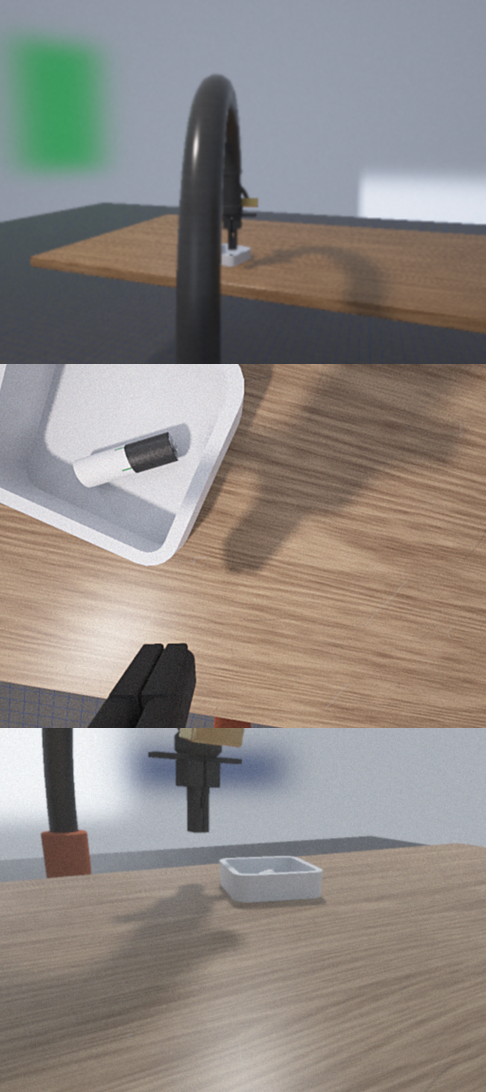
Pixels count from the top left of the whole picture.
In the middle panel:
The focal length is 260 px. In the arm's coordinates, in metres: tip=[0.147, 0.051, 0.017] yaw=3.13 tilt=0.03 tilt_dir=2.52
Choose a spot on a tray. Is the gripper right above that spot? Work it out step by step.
Tray: at (96, 418)
Going straight down, the gripper lands at: (189, 610)
Offset right in the picture ≈ -0.041 m
Offset up in the picture ≈ 0.112 m
Picture right, in the arm's axes = (cos(yaw), sin(yaw)) = (cos(3.13), sin(3.13)) = (-1.000, 0.012)
Picture up, in the arm's axes = (-sin(yaw), cos(yaw)) = (-0.012, -1.000)
Move = offset right × picture right + offset up × picture up = -0.041 × (-1.000, 0.012) + 0.112 × (-0.012, -1.000) = (0.040, -0.112) m
Goal = tip + move = (0.147, 0.051) + (0.040, -0.112) = (0.187, -0.061) m
Length of the move = √(0.040² + (-0.112)²) = 0.119 m
Lined up (within 0.02 m)? 0.119 ≥ 0.02, so no
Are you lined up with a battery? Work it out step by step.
Battery: at (127, 460)
Going straight down, the gripper lands at: (189, 610)
Offset right in the picture ≈ -0.023 m
Offset up in the picture ≈ 0.089 m
Picture right, in the arm's axes = (cos(yaw), sin(yaw)) = (cos(3.13), sin(3.13)) = (-1.000, 0.012)
Picture up, in the arm's axes = (-sin(yaw), cos(yaw)) = (-0.012, -1.000)
Move = offset right × picture right + offset up × picture up = -0.023 × (-1.000, 0.012) + 0.089 × (-0.012, -1.000) = (0.022, -0.089) m
Goal = tip + move = (0.147, 0.051) + (0.022, -0.089) = (0.169, -0.038) m
Length of the move = √(0.022² + (-0.089)²) = 0.092 m
Lined up (within 0.02 m)? 0.092 ≥ 0.02, so no
